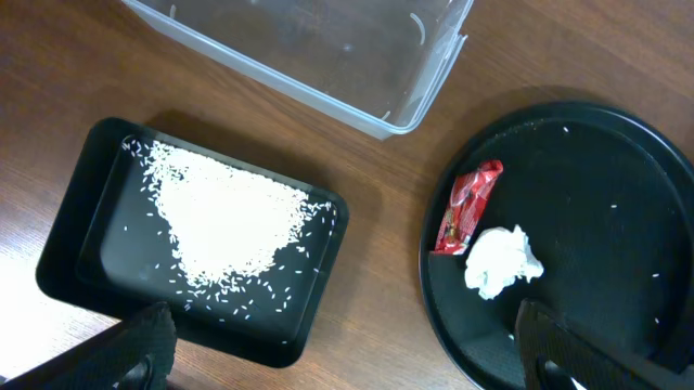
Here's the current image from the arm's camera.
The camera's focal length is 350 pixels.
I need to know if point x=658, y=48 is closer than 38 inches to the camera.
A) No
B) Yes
B) Yes
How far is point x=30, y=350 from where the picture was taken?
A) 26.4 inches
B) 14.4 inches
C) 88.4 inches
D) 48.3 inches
B) 14.4 inches
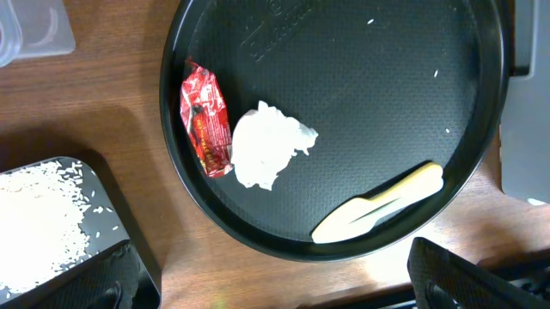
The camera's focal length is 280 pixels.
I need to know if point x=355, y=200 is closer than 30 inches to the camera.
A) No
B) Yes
B) Yes
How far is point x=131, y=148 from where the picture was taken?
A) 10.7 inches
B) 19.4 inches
A) 10.7 inches
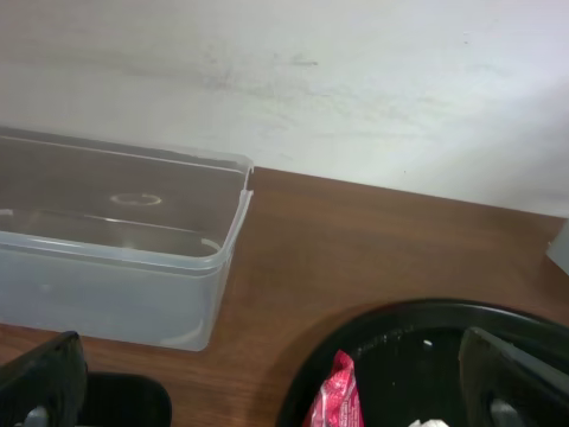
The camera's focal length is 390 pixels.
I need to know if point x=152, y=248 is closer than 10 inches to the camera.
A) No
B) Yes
A) No
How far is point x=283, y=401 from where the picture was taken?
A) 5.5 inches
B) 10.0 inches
B) 10.0 inches
